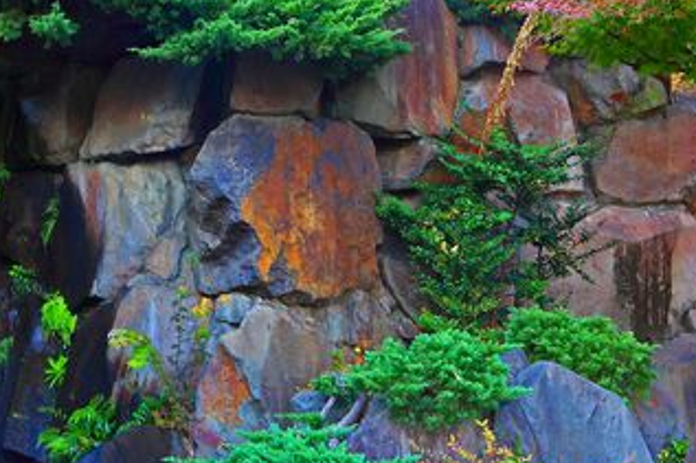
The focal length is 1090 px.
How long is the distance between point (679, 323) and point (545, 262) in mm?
1749

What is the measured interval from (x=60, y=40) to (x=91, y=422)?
2.49 meters

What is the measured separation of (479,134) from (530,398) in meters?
3.40

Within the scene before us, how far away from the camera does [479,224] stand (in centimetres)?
837

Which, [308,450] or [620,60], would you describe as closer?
[308,450]

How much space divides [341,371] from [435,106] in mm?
2580

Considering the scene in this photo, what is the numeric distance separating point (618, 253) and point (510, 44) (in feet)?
6.69

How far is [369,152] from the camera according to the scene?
27.4ft

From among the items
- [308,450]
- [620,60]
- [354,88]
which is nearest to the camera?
[308,450]

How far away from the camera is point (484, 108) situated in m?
9.24

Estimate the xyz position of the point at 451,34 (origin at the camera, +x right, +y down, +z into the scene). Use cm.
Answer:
(87, -167, 915)

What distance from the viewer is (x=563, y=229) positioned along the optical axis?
888 centimetres

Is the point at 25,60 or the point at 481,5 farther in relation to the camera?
the point at 481,5

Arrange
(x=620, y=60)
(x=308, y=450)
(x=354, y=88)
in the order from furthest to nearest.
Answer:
(x=354, y=88) > (x=620, y=60) > (x=308, y=450)

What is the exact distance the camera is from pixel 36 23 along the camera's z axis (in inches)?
270

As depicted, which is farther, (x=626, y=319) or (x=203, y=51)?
(x=626, y=319)

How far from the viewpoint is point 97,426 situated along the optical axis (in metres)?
7.13

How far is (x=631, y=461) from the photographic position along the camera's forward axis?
6.19 metres

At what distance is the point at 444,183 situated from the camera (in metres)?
8.79

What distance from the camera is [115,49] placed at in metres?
7.94

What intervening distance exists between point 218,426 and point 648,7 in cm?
363

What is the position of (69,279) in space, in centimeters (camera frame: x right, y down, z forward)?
(-199, 34, 779)

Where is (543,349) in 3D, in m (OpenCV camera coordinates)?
(1.33, 0.80, 7.61)
